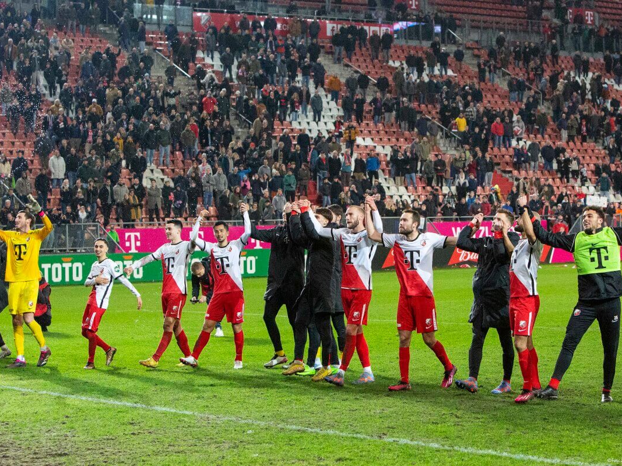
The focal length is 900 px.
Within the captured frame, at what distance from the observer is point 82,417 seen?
29.5ft

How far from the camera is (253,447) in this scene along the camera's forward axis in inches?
301

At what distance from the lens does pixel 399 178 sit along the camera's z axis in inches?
1441

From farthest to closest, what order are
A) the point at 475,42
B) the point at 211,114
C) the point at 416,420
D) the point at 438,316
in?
the point at 475,42, the point at 211,114, the point at 438,316, the point at 416,420

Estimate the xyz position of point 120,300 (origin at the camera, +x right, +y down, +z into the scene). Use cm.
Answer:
(-481, 170, 2272)

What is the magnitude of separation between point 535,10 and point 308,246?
4376 centimetres

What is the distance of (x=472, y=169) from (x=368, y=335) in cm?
2277

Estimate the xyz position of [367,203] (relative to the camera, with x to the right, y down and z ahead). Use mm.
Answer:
(659, -343, 10509)

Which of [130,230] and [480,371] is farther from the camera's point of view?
[130,230]

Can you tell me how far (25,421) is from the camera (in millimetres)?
8871

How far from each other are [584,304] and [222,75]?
29.9 meters

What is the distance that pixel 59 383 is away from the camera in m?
11.0

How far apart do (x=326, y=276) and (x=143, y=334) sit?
20.1ft

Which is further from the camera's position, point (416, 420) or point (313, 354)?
point (313, 354)

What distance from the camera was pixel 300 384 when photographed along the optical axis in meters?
10.8

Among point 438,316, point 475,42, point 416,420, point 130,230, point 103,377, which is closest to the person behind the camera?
point 416,420

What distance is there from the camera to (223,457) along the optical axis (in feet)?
24.1

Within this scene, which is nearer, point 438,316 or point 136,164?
point 438,316

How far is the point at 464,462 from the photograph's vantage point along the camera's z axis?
7121 mm

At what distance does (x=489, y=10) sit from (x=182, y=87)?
71.8 feet

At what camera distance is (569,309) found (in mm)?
19353

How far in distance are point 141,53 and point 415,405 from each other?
28.5 metres

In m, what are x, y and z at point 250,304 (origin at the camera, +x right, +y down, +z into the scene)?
(-1.40, 1.68, 20.98)
